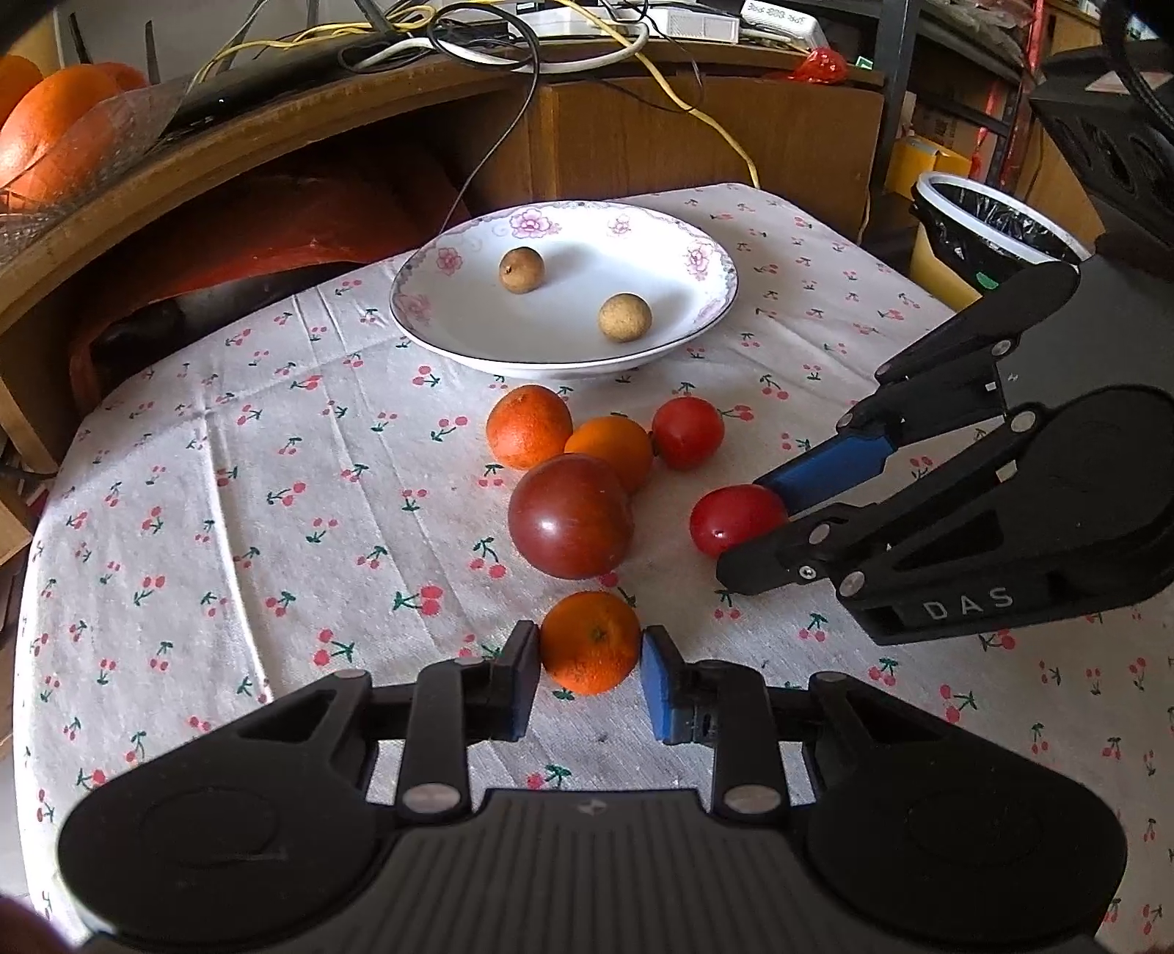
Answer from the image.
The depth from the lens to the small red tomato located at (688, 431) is 8.2 in.
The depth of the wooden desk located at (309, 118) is 8.2 in.
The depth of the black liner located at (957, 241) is 17.7 in.
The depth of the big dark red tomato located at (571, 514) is 6.6 in.
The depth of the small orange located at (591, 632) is 5.7 in.
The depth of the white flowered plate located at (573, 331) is 10.7 in.
